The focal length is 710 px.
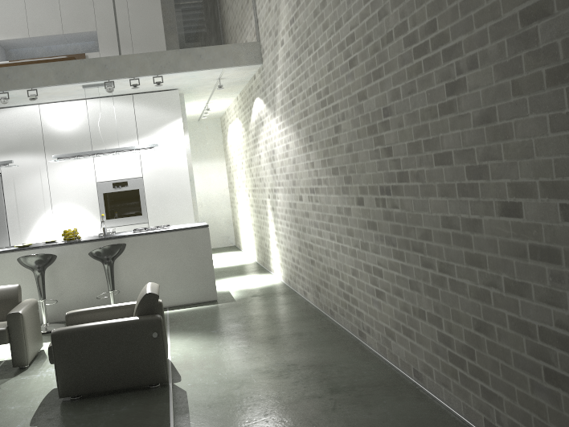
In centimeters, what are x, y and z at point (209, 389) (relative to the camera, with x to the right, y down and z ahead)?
(-55, 128, 519)

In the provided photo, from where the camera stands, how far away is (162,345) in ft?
17.6

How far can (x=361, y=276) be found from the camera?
5.90 metres

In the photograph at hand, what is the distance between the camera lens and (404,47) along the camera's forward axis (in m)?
4.26

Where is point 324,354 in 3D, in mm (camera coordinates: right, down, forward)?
(319, 1142, 5861)

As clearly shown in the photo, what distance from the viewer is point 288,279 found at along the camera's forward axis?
965 centimetres

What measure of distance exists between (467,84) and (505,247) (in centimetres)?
81

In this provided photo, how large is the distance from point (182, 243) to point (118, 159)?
2.40 meters

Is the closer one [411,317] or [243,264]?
[411,317]

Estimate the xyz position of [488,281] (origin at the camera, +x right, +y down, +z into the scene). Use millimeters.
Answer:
(991, 328, 3569)

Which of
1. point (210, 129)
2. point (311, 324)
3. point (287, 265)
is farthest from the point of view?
point (210, 129)

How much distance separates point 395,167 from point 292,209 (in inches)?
157

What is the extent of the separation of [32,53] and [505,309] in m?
11.8

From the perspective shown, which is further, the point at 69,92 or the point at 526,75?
the point at 69,92

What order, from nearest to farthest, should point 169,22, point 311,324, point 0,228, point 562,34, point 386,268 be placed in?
1. point 562,34
2. point 386,268
3. point 311,324
4. point 0,228
5. point 169,22

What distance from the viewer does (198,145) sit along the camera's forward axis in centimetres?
1648

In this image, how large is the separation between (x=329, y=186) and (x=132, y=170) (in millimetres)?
4928

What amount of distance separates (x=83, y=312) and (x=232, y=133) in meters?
8.62

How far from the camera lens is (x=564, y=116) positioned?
2.73 meters

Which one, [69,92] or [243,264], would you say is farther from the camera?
[243,264]

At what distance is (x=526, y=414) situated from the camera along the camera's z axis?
11.1ft

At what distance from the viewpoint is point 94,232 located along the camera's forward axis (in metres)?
10.6

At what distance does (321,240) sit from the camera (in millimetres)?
7263
